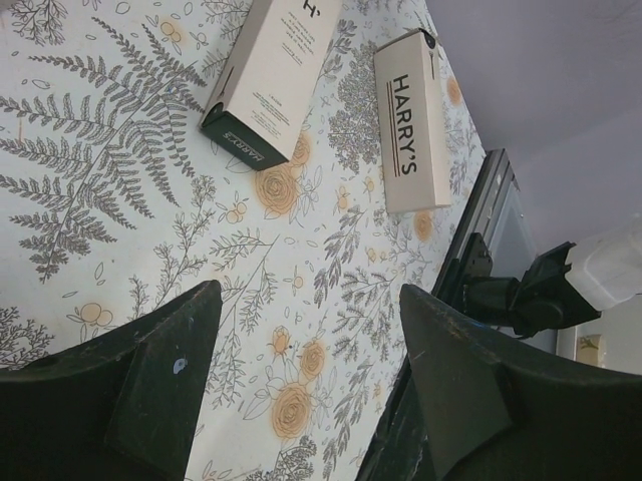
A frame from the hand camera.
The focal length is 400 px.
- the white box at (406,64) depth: 15 inches.
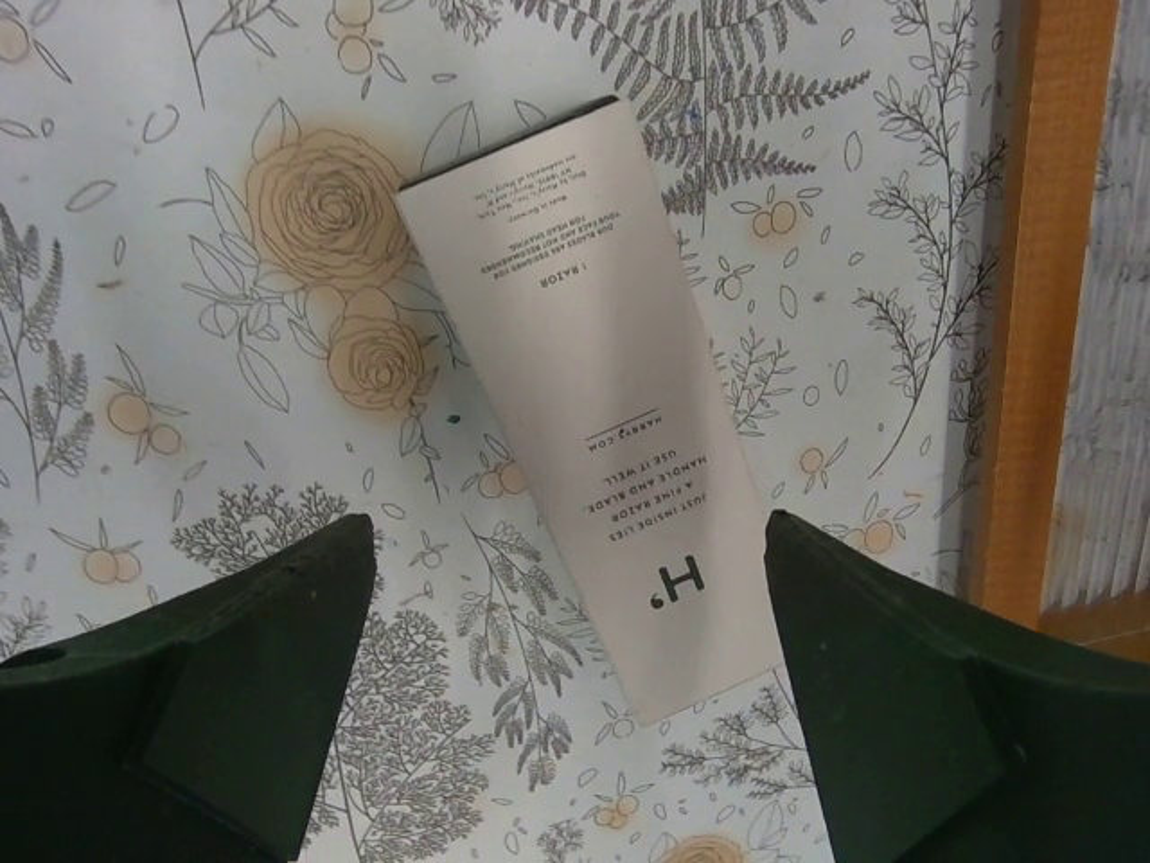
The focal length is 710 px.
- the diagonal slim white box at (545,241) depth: 6 inches.
